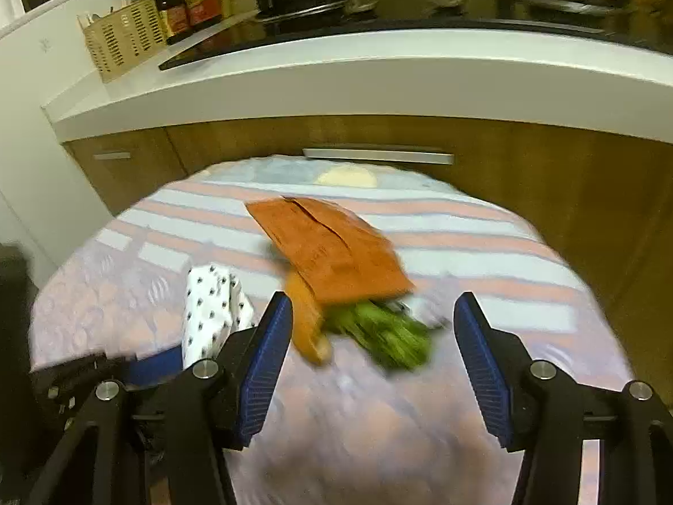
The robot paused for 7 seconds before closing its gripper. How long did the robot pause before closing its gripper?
It paused for 7 seconds.
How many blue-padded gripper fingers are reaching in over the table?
There are two blue-padded gripper fingers.
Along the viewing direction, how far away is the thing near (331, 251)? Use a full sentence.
The distance between the lens and the thing near (331, 251) is 0.189 m.
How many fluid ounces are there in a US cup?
8 fluid ounces
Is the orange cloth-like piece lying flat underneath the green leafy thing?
No, it's on top.
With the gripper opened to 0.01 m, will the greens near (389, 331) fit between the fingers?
Nope.
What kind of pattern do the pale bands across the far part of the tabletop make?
Stripes
